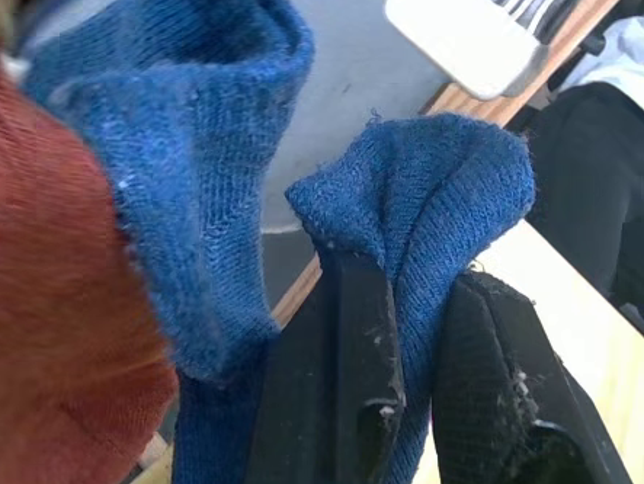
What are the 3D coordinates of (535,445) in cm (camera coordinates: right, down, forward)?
(2.3, 2.2, 6.0)

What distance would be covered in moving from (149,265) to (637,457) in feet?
1.306

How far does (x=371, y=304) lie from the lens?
0.078m

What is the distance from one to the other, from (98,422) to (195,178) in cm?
8.7

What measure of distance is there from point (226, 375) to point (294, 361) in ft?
0.053

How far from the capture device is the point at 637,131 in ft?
2.928

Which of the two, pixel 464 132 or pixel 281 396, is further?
pixel 464 132

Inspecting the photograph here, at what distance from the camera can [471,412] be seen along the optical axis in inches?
2.78

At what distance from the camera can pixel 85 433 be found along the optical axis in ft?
0.457

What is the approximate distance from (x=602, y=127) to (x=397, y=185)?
36.59 inches

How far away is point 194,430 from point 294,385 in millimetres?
29

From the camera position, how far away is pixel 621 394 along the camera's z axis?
41.1 centimetres

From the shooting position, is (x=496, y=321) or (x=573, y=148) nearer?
(x=496, y=321)

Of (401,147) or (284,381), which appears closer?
(284,381)

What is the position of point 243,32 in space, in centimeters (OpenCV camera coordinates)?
(-1.4, -3.7, 10.2)

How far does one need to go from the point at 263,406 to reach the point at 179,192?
0.029 m

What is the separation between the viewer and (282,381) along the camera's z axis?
7.0 cm

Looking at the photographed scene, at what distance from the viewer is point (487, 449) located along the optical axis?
0.215 ft

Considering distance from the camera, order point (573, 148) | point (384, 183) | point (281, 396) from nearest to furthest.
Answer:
point (281, 396), point (384, 183), point (573, 148)

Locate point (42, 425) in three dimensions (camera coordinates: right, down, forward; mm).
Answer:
(-61, 40, 128)

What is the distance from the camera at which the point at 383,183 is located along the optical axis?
0.325 feet

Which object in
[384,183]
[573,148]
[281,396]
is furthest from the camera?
[573,148]

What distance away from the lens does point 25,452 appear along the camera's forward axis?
0.130m
